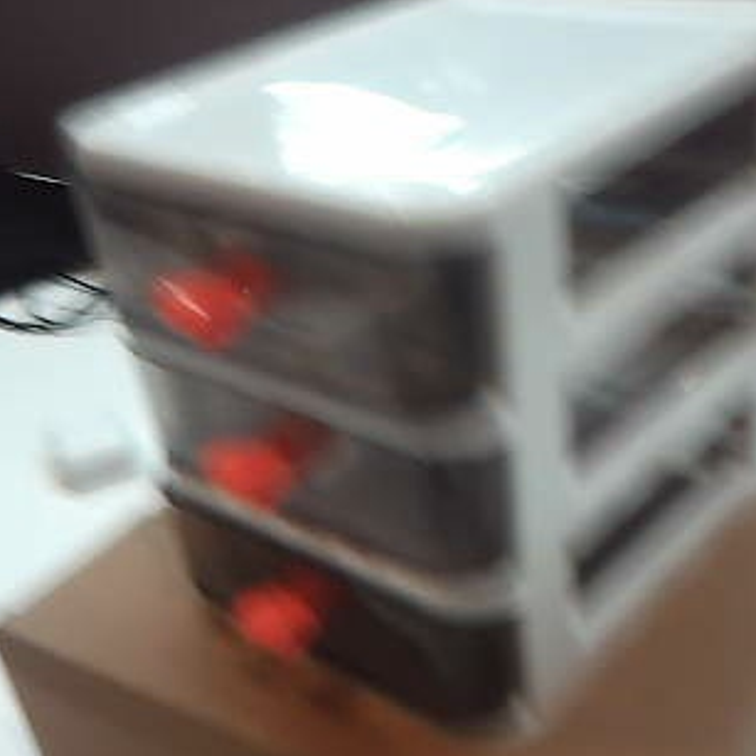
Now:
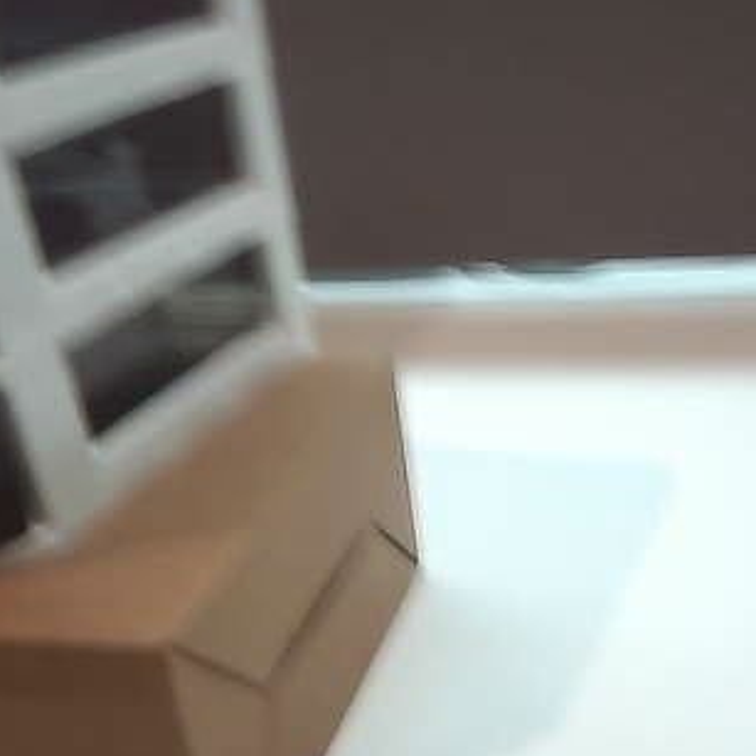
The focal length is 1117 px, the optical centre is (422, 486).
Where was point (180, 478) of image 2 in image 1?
[646, 656]
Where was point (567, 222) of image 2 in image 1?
out of view
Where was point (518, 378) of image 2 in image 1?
out of view
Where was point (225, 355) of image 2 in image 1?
[690, 497]
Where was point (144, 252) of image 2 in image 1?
[648, 429]
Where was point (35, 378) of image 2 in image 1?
[546, 588]
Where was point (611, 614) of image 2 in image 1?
out of view
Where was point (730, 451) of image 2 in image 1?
out of view
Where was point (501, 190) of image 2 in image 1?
out of view
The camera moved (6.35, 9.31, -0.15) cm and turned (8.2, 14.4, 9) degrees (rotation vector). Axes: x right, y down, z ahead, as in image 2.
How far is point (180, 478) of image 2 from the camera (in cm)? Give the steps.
Same point in image 1: (646, 656)
Lens distortion: small
Without the rotation = (646, 656) rotated by (-8.2, -14.4, -9) degrees = (402, 803)
Shift in y = 803 - 478 = 325 px
Pixels from centre = 803 - 486 = 317 px
Depth = (focal length * move down - pixels from centre * move ahead) / shift = (1117 * 9.31 - 317 * (-0.15)) / 325 = (10399.27 - (-47.55)) / 325 = 10446.82 / 325 = 32.1 cm
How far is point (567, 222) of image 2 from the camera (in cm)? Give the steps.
Same point in image 1: out of view, so can't triangulate
Estimated depth ≈ 66.6 cm
